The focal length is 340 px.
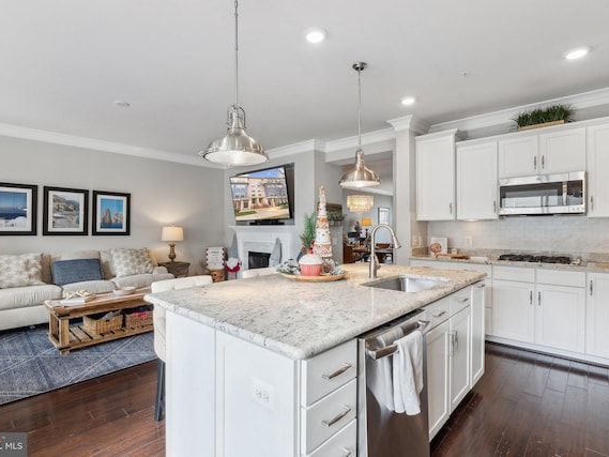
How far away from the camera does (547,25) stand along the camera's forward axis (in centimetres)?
234

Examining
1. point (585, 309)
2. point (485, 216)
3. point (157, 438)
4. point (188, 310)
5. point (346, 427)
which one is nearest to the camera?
point (346, 427)

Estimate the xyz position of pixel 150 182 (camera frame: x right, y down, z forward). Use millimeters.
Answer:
(-2737, -815, 5893)

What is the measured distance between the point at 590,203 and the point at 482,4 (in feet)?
8.01

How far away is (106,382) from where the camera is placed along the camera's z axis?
2.74 metres

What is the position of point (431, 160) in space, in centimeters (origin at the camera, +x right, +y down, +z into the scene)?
(161, -87, 432)

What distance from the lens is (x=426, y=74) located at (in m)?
3.07

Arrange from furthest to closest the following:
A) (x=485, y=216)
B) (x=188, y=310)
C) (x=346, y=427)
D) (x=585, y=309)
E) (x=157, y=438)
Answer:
1. (x=485, y=216)
2. (x=585, y=309)
3. (x=157, y=438)
4. (x=188, y=310)
5. (x=346, y=427)

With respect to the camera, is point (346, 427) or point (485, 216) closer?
point (346, 427)

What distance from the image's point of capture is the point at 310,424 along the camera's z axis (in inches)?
43.8

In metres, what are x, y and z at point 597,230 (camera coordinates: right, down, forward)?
(3.06, 0.02, 3.62)

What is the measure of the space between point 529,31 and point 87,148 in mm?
5680

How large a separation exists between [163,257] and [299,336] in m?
5.52

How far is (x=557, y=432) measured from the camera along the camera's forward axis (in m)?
2.15

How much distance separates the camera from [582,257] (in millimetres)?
3684

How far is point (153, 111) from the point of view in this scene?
3.93m

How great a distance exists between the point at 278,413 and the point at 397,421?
2.15 feet

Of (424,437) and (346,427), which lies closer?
(346,427)

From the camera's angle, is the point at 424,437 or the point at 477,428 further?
the point at 477,428

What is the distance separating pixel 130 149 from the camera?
18.3ft

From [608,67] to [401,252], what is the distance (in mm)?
2597

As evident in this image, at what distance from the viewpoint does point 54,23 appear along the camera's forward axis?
2216 mm

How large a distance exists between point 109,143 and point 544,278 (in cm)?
612
